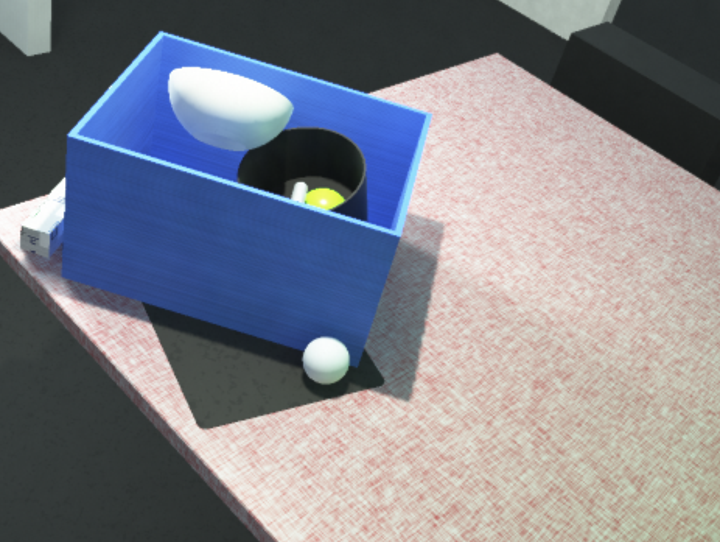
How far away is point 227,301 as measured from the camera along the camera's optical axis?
3.828 feet

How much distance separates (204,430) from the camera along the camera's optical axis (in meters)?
1.066

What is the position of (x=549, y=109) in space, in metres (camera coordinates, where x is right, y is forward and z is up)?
(0.386, 1.866, 0.328)

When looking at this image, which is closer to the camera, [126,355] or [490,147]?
[126,355]

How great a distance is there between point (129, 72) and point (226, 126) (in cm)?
15.9

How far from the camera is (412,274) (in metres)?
1.365

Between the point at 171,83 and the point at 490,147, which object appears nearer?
the point at 171,83

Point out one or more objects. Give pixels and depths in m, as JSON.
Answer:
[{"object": "ball", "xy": [325, 360], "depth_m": 1.122}, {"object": "bowl", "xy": [227, 108], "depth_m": 1.129}]

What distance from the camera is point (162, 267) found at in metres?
1.152

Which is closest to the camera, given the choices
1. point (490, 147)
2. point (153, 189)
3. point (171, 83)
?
point (153, 189)

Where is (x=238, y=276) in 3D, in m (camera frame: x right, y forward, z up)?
(-0.150, 1.138, -0.006)

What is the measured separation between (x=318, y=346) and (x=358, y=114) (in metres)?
0.361

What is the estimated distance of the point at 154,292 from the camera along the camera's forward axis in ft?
3.872

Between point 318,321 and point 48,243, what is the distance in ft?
1.204

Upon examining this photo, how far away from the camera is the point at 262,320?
117.5 cm

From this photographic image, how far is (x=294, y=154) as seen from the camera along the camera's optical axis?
1.293 metres

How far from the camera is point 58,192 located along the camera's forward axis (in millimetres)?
1255

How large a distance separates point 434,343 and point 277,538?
0.384 metres
